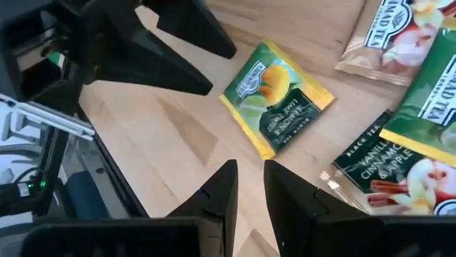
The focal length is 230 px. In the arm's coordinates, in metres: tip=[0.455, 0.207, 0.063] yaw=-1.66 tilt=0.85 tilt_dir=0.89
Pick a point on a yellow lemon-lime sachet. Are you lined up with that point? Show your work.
Yellow lemon-lime sachet: at (274, 98)
Where the gripper would land if lowered vertically: (312, 161)
Gap right in the picture ≈ -0.026 m
Gap up in the picture ≈ 0.045 m
Picture right, in the arm's axes = (cos(yaw), sin(yaw)) = (cos(-1.66), sin(-1.66)) = (-0.089, -0.996)
Picture up, in the arm's axes = (-sin(yaw), cos(yaw)) = (0.996, -0.089)
Move = gap right · picture right + gap up · picture up = -0.026 · (-0.089, -0.996) + 0.045 · (0.996, -0.089) = (0.047, 0.022) m
New position = tip + move = (0.455, 0.207) + (0.047, 0.022) = (0.502, 0.229) m
Length of the move = √(0.047² + 0.022²) = 0.052 m
Lined up (within 0.02 m)? 0.052 ≥ 0.02, so no
